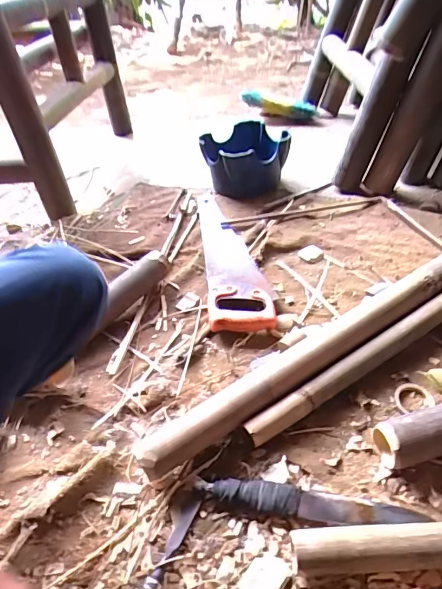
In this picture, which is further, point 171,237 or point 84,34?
point 84,34

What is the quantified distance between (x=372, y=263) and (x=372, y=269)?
0.053ft

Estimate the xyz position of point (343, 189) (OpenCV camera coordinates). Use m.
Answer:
(0.299, -0.257, 1.043)

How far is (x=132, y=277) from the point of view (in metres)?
0.801

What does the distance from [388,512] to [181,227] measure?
68.5 cm

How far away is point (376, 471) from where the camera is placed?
1.755ft

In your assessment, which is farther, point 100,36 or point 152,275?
point 100,36

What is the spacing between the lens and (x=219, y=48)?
2261mm

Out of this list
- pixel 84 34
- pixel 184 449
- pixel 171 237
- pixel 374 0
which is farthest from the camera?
pixel 84 34

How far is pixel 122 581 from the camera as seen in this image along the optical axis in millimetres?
473

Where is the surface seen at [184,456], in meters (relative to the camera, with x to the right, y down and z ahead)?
(-0.046, 0.205, 0.539)

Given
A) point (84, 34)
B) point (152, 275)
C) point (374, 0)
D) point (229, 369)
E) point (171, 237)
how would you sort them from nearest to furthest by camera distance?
point (229, 369)
point (152, 275)
point (171, 237)
point (374, 0)
point (84, 34)

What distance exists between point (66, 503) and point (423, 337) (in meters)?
0.561

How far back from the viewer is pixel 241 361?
0.681 m

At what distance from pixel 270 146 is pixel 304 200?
0.161 m

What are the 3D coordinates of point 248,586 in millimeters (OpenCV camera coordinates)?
(30, 313, 457)

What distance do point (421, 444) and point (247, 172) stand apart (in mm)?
716

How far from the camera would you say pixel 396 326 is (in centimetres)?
65.6

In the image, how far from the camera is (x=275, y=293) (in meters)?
0.767

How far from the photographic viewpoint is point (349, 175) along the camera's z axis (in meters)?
1.036

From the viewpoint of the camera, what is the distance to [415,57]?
0.819m

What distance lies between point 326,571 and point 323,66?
51.02 inches

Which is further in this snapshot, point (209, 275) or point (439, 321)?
point (209, 275)
